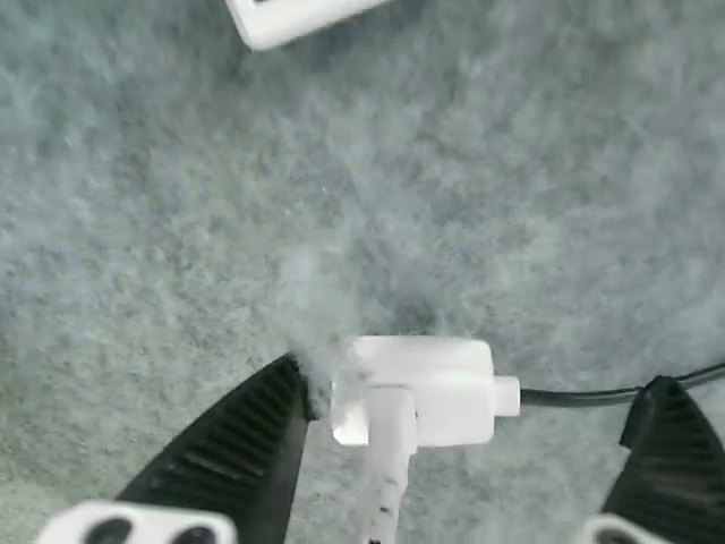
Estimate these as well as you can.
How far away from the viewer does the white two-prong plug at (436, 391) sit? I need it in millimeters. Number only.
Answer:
128
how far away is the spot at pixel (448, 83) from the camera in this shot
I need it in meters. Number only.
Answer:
0.124
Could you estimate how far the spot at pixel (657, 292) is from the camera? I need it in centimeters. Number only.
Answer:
14.4
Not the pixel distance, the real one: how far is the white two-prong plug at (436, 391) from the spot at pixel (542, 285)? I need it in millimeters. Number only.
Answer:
45
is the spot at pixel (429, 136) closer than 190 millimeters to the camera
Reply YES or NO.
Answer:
YES
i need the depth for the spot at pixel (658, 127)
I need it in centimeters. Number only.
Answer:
12.5
